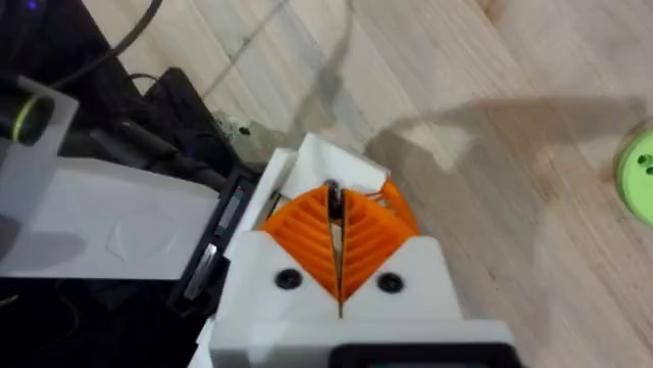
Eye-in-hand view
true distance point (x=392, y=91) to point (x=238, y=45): 7.1 inches
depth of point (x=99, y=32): 19.0 inches
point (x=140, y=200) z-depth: 7.4 inches
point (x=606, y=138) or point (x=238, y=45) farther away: Point (x=238, y=45)
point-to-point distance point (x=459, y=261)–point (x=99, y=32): 20.4 inches
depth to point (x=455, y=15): 13.1 inches
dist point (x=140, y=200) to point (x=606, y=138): 13.7 inches
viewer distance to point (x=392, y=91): 14.2 inches
